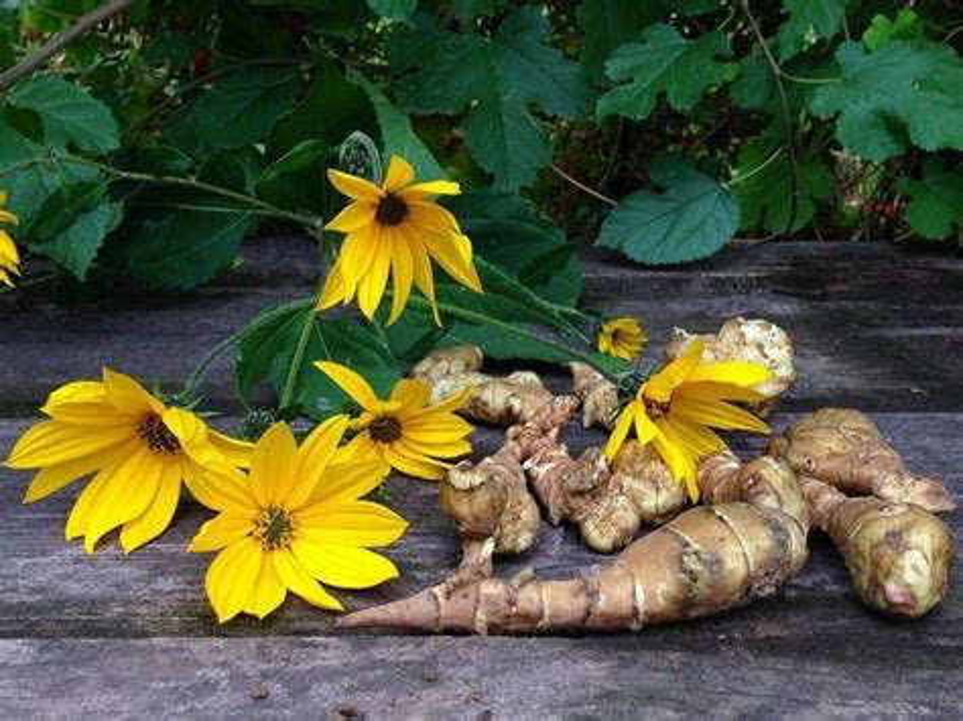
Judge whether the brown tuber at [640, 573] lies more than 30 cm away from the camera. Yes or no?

yes

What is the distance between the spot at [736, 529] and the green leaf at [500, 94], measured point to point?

40.4 cm

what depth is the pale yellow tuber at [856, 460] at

76.0 cm

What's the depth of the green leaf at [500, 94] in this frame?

103.3 cm

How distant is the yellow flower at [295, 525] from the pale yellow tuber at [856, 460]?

21.1 cm

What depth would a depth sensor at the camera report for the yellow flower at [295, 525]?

70.1 cm

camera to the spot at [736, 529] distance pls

68.4 cm

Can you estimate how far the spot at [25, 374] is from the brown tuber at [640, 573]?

35.2 cm

